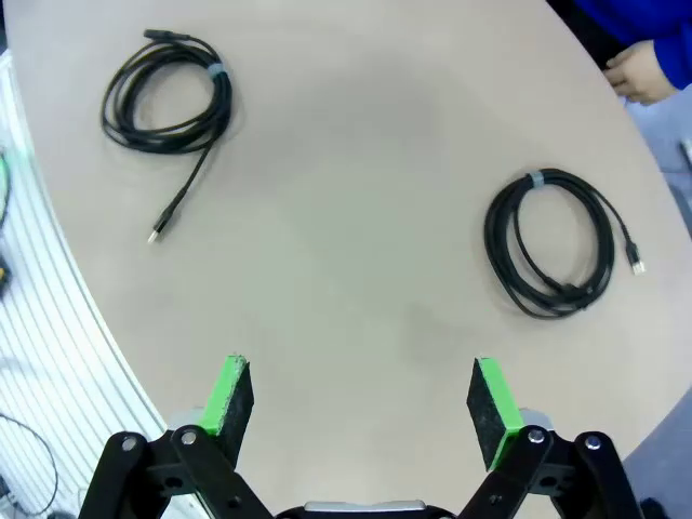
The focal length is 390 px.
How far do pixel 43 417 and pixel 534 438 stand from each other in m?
0.708

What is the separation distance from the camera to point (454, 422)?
0.336 meters

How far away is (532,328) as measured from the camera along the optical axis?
0.339 m

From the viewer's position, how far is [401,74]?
34.0 cm

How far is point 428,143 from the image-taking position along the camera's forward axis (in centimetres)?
34.0

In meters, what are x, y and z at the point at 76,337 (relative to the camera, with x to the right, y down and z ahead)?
(-0.403, 0.106, 0.480)

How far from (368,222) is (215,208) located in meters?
0.138

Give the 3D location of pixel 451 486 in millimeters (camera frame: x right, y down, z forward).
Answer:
(103, 216, 335)

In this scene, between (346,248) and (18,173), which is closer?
(346,248)

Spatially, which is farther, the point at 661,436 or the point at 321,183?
the point at 661,436

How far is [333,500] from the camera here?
33.4 cm

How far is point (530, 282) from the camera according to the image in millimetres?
339

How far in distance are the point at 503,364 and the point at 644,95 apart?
45.0cm

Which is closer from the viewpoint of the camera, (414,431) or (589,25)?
(414,431)

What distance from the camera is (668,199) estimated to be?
13.48 inches

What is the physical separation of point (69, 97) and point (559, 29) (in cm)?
56.8

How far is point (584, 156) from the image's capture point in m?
0.341

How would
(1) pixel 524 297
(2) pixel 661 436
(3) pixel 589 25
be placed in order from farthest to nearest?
(2) pixel 661 436 → (3) pixel 589 25 → (1) pixel 524 297

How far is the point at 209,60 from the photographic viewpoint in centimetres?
32.3

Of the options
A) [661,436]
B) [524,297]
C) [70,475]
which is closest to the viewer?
[524,297]

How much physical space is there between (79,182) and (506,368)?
468 millimetres

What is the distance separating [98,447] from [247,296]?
413 millimetres

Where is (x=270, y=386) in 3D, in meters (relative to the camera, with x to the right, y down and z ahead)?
(-0.068, 0.107, 0.336)
